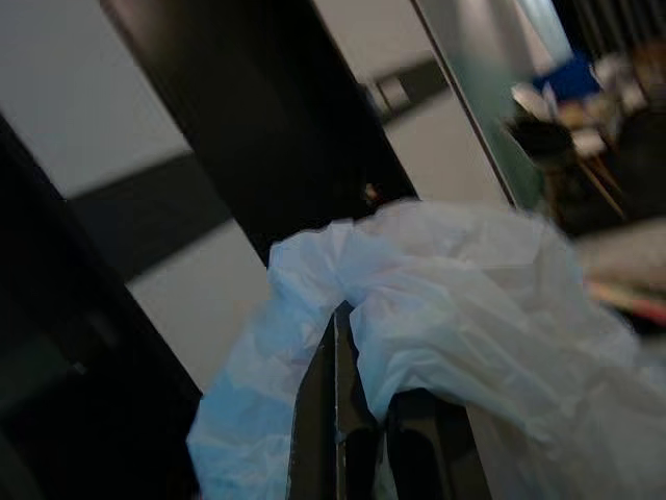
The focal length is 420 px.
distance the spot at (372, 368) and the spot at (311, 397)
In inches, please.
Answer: 0.5 inches.
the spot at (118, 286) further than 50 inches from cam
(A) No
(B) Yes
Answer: A
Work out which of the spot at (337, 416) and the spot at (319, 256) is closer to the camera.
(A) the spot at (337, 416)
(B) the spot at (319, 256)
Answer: A
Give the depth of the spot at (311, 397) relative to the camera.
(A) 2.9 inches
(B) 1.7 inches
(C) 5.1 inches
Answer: A
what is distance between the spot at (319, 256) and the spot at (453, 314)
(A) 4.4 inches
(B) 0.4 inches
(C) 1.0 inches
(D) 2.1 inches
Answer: D
